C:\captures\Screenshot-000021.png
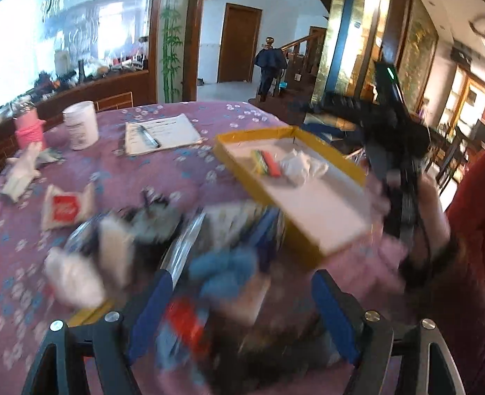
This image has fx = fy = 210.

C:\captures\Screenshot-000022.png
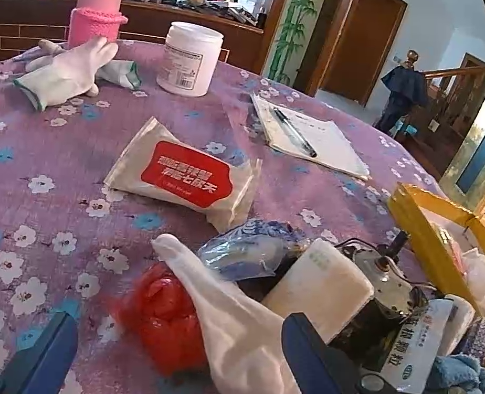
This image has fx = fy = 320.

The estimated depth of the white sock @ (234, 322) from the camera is 14.1 cm.
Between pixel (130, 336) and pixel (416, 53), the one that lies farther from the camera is pixel (416, 53).
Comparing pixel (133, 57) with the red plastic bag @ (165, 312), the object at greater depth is pixel (133, 57).
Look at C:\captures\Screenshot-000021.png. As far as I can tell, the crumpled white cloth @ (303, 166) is 37.4 cm from the camera.
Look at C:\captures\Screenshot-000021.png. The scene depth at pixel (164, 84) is 118.1 cm.
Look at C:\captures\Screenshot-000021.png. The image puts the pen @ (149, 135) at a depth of 46.5 cm.
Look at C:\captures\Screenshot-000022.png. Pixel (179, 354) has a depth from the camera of 14.4 cm.
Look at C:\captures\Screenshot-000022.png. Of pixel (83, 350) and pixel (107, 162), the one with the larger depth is pixel (107, 162).
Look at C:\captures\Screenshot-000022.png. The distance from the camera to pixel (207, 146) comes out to 36.8 cm.
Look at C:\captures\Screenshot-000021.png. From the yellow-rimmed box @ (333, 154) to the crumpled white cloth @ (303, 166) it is 11.9 cm.
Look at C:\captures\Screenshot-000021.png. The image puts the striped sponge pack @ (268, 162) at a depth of 39.4 cm.
